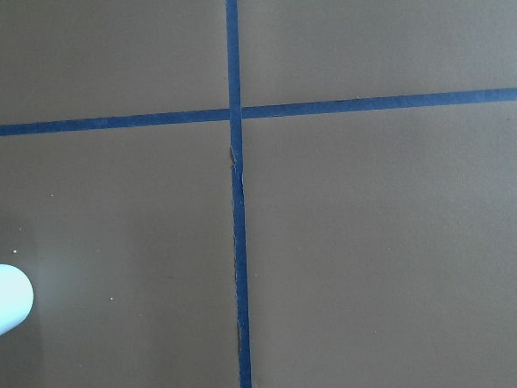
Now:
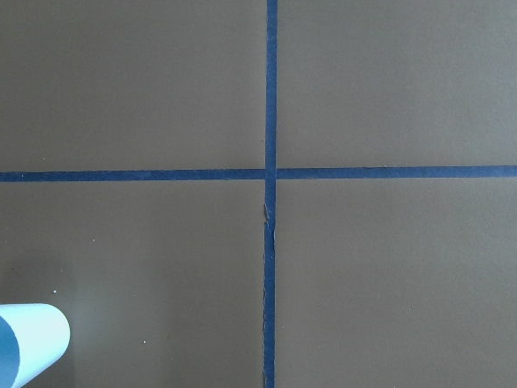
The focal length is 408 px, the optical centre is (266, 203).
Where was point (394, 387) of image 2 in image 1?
[375, 331]
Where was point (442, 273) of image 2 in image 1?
[422, 209]
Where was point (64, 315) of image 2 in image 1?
[25, 275]
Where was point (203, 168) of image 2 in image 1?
[163, 111]
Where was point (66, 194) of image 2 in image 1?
[20, 148]
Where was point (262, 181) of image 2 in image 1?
[227, 122]
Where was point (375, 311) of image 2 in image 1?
[352, 253]
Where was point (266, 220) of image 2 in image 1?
[233, 164]
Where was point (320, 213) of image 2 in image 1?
[290, 152]
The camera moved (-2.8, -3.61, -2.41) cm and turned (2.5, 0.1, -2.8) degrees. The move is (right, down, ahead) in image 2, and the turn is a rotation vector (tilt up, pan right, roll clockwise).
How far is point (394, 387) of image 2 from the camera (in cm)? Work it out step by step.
Match in image 1: (375, 331)
Lens distortion: small
With the camera's turn undone = (375, 331) rotated by (-2.5, -0.1, 2.8) degrees = (369, 356)
Shift in y = 356 - 387 = -31 px
Pixels from centre = 356 - 203 = 153 px
Depth = (focal length · move down - pixels from centre · move ahead) / shift = (408 · (-3.61) - 153 · (-2.41)) / (-31) = (-1472.88 - (-368.73)) / (-31) = -1104.15 / (-31) = 35.6 cm
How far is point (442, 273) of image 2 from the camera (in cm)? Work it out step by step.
Match in image 1: (422, 209)
Lens distortion: small
With the camera's turn undone = (422, 209) rotated by (-2.5, -0.1, 2.8) degrees = (421, 234)
Shift in y = 234 - 273 = -39 px
Pixels from centre = 234 - 203 = 31 px
Depth = (focal length · move down - pixels from centre · move ahead) / shift = (408 · (-3.61) - 31 · (-2.41)) / (-39) = (-1472.88 - (-74.71)) / (-39) = -1398.17 / (-39) = 35.9 cm
